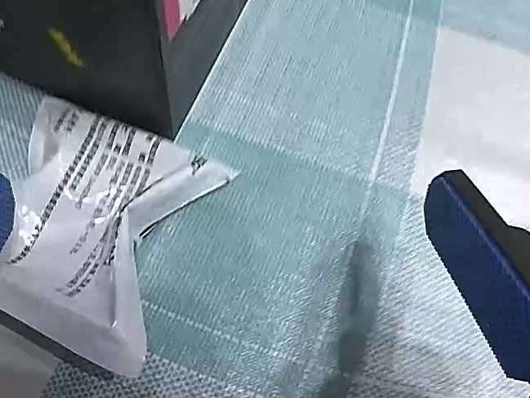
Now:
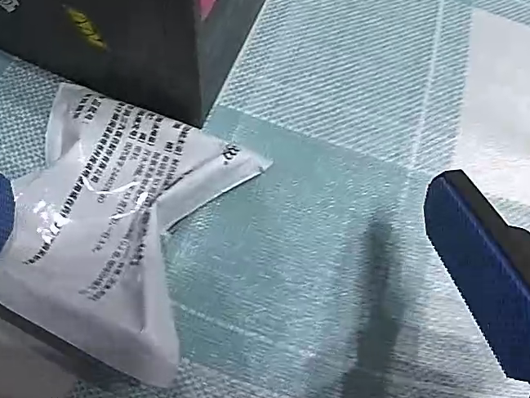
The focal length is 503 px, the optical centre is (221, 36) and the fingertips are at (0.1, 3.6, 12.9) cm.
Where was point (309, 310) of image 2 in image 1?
[273, 311]
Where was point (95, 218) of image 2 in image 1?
[72, 223]
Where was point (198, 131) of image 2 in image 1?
[169, 143]
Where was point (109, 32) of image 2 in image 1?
[86, 51]
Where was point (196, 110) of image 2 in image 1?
[167, 124]
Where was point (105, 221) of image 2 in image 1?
[82, 225]
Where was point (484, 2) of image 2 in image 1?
[451, 21]
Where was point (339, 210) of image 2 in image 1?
[302, 218]
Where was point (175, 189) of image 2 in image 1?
[145, 197]
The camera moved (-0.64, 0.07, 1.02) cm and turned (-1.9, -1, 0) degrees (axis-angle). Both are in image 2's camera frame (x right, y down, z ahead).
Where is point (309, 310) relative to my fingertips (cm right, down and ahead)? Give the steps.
Same point in image 1: (273, 311)
Lens distortion: too large to triangulate
Estimated depth: about 11.7 cm
Right of the camera: about 2.3 cm
Down from the camera: about 7.2 cm
From the fingertips = (right, down, depth) - fingertips = (2.3, 7.2, 11.7) - (0.1, 3.6, 12.9) = (2.2, 3.6, -1.2) cm
Is that point where the fingertips would close? no
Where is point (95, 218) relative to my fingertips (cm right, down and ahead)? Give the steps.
Same point in image 1: (72, 223)
Lens distortion: too large to triangulate
Estimated depth: about 12.3 cm
Right of the camera: about -3.3 cm
Down from the camera: about 4.8 cm
From the fingertips = (right, down, depth) - fingertips = (-3.3, 4.8, 12.3) - (0.1, 3.6, 12.9) = (-3.4, 1.2, -0.6) cm
Is that point where the fingertips would close? maybe
